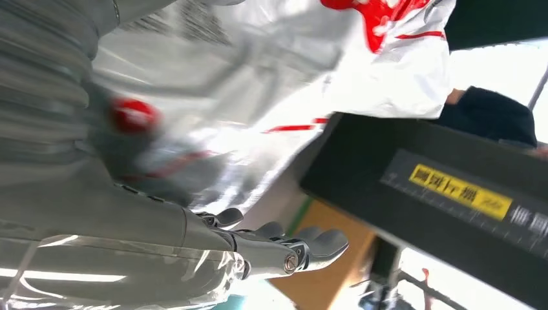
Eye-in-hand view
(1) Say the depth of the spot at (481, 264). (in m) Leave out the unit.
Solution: 0.277
